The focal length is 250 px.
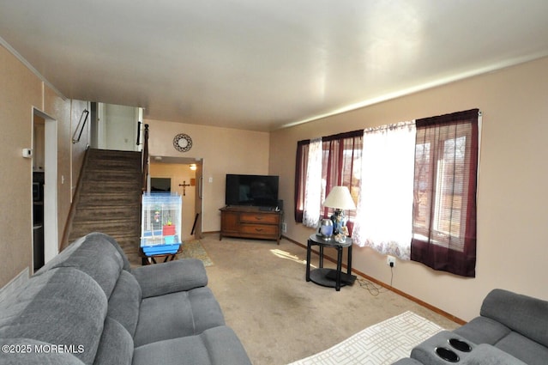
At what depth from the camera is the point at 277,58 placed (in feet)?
7.34

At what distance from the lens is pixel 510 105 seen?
2204 mm

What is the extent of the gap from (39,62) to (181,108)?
183 cm

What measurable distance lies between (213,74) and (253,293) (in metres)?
2.54

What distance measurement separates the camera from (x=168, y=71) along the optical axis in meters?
2.60

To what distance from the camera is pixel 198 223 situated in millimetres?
5776

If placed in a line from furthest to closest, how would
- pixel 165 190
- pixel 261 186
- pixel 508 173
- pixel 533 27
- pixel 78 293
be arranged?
pixel 165 190, pixel 261 186, pixel 508 173, pixel 533 27, pixel 78 293

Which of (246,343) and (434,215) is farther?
(434,215)

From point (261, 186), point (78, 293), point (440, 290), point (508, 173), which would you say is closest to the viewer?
point (78, 293)

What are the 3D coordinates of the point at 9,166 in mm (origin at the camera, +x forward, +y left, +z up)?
(2263, 2417, 149)

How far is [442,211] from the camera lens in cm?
263

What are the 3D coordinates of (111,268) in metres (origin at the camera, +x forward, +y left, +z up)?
(1.54, 1.01, -0.53)

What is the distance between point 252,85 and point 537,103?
264 cm

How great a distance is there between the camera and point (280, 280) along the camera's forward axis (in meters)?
3.38

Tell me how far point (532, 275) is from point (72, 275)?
10.6 ft

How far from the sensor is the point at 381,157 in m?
3.26

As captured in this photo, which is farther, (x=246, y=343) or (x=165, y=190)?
(x=165, y=190)

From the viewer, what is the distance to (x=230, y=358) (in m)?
1.21

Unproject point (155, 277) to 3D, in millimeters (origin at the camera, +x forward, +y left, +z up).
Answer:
(2021, 965, -775)

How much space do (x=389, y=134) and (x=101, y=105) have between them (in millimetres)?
7325

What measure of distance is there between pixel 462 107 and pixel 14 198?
4.47 m

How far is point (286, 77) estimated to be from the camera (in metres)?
2.67

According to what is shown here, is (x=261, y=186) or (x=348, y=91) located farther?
(x=261, y=186)
